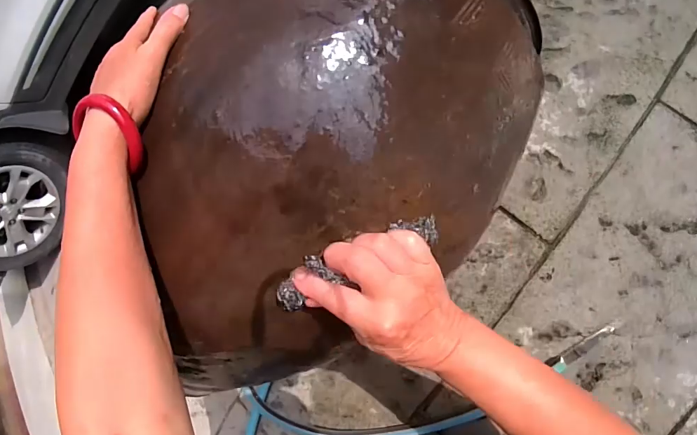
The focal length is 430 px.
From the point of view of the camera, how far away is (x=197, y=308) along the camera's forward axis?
33.7 centimetres

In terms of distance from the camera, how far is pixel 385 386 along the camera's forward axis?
0.644 m

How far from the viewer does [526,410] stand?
28.6 cm

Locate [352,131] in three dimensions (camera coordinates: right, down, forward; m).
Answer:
(0.002, -0.059, 0.289)

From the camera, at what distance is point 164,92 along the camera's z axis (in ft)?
0.970

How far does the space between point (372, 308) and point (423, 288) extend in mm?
41

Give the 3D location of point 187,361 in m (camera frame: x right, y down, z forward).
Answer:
(-0.159, 0.132, 0.380)

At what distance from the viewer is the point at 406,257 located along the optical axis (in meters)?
0.286

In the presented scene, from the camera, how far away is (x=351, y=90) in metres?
0.286

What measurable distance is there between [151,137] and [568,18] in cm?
64.0

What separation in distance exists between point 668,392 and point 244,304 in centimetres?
53.1

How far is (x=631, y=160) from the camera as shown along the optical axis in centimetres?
50.6

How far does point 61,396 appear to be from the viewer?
20.2 centimetres

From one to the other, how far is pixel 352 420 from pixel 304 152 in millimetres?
537

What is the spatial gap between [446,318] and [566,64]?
1.632 ft

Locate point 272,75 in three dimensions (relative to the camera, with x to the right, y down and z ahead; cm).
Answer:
(-5.2, -9.9, 28.1)

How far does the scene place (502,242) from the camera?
1.927ft

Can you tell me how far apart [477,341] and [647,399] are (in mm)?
338
